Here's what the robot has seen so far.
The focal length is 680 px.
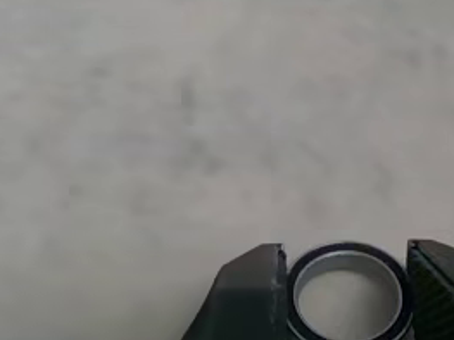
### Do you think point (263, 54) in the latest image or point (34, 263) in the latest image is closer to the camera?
Point (34, 263) in the latest image

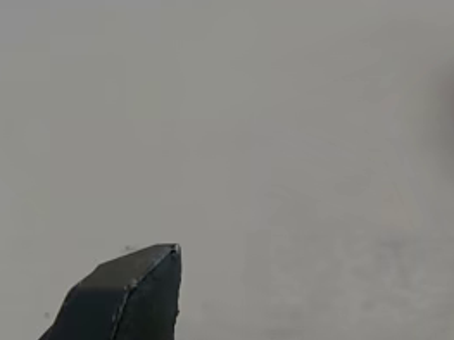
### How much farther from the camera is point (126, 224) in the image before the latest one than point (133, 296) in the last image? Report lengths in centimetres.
3.7 centimetres

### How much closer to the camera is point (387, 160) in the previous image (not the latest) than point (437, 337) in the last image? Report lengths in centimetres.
3.1 centimetres

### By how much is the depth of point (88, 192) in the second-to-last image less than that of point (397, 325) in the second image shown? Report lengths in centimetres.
4.1 centimetres

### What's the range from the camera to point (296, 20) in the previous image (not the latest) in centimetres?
15.8 centimetres

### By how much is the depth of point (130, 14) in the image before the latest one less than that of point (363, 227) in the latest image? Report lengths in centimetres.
3.0 centimetres

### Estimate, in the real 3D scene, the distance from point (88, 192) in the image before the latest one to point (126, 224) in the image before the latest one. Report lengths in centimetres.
1.0 centimetres

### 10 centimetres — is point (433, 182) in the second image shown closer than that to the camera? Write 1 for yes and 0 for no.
0

